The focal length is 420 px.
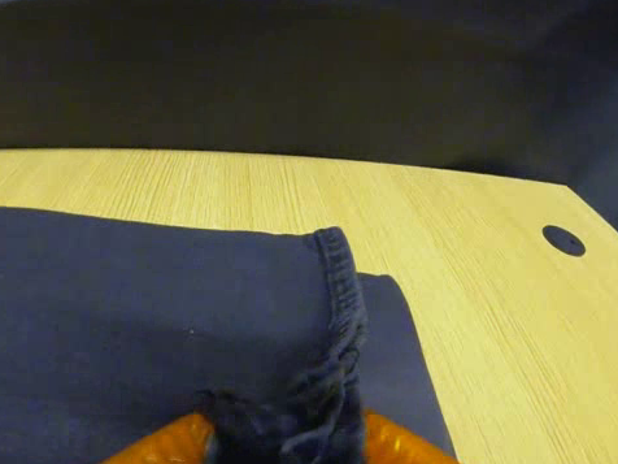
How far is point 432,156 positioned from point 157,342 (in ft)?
1.068

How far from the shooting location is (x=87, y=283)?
199 mm

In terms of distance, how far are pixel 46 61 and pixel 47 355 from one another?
0.827ft

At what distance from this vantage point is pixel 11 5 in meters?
0.206

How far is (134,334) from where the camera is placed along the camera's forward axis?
18.1 centimetres

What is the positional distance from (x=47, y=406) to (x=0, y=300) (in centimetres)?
7.9

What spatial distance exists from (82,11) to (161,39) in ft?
0.225

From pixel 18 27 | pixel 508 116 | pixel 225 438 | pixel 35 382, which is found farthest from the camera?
pixel 508 116

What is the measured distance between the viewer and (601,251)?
35.4 cm

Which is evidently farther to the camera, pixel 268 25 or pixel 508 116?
pixel 508 116

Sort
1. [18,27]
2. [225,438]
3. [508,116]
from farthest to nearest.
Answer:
[508,116] → [18,27] → [225,438]

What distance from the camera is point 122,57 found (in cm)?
26.9

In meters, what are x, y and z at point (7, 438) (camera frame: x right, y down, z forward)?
(-0.124, 0.096, 0.117)

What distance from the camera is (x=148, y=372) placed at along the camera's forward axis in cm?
16.5

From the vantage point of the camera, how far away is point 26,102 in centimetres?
27.5

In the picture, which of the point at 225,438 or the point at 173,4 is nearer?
the point at 225,438

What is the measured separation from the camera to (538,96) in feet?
1.141

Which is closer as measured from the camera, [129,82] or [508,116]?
[129,82]

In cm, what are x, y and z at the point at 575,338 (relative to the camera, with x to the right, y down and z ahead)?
(19.9, 8.7, 25.3)

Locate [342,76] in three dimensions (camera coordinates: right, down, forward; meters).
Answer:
(0.028, -0.144, 0.315)

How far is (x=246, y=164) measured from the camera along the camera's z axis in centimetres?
35.5

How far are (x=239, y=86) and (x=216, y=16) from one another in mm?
70

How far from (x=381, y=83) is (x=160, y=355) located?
0.286 metres
